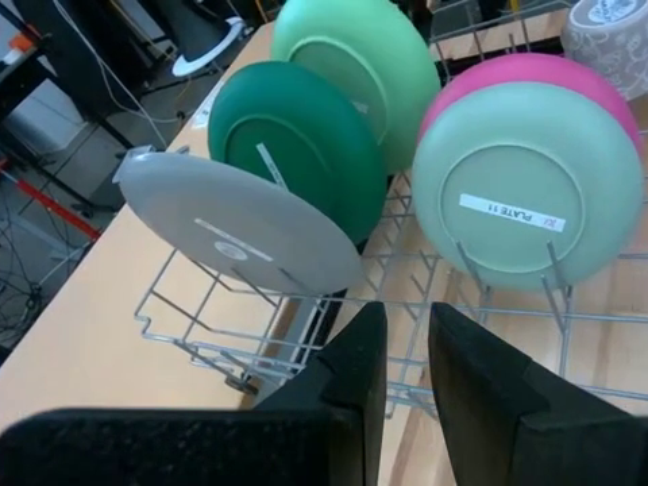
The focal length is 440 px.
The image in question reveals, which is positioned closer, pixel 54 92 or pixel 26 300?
pixel 26 300

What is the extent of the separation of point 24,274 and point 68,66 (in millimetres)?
1479

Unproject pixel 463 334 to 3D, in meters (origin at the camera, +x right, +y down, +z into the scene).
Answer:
(0.027, 0.018, 0.083)

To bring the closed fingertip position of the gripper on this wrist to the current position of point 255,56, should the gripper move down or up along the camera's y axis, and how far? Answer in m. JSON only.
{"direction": "up", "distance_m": 0.556}

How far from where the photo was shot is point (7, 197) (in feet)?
9.749

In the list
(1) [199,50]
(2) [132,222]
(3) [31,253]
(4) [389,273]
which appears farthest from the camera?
(3) [31,253]

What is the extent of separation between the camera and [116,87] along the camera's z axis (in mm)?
3507

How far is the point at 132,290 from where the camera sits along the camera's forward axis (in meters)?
0.891

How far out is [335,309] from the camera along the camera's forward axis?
581mm

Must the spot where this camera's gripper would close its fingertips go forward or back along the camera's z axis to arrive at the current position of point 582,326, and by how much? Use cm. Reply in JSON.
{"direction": "forward", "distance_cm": 29.9}

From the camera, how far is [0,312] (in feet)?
9.382

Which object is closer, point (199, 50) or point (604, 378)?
point (604, 378)

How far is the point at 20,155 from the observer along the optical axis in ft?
8.652

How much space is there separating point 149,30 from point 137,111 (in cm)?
72.7

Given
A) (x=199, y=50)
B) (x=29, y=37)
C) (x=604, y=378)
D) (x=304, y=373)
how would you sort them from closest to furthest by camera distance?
(x=304, y=373), (x=604, y=378), (x=199, y=50), (x=29, y=37)

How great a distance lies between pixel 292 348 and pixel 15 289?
307.5 centimetres

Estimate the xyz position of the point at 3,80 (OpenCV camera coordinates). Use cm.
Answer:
(-167.8, -85.4, 239.8)

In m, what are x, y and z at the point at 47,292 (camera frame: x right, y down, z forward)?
(-1.731, 0.311, 2.846)

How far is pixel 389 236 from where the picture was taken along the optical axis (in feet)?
1.991

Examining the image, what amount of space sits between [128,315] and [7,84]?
2282 mm

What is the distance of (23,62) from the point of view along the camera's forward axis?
7.927 feet

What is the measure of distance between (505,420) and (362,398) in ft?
0.067

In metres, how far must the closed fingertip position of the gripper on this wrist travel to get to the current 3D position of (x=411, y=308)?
0.418

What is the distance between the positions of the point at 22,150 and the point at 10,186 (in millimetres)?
482

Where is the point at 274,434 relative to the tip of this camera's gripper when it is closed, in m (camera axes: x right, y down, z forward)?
(-0.022, -0.005, -0.073)

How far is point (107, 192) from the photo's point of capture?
10.216 ft
